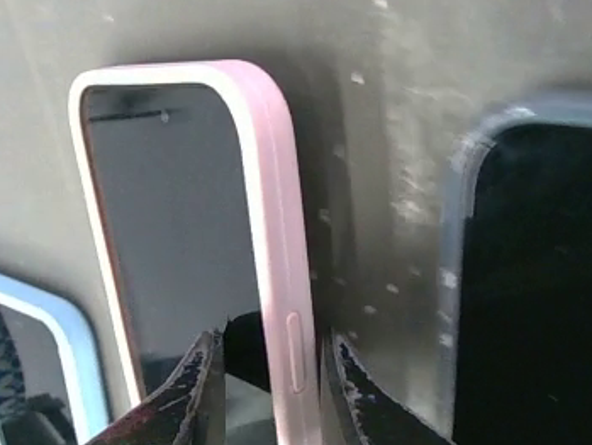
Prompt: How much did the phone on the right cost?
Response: Can't tell from the photo.

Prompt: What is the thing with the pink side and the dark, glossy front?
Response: It looks like a smartphone in a pink case.

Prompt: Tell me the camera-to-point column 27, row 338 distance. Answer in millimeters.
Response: 229 mm

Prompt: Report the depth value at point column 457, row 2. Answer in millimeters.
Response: 112 mm

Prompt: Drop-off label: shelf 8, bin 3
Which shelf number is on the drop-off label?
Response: Shelf 8

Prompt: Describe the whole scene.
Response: Three phone-like devices in cases lie on a grey-brown surface with pale specks on it. The middle one has a pink case, the one at the lower left has a light blue edge, and the one on the right has a dark greyish edge. Two dark gripper tips reach in from the bottom, near the pink one.

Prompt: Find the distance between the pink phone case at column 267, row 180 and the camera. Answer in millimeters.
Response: 127 mm

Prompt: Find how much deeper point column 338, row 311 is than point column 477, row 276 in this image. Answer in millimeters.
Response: 37 mm

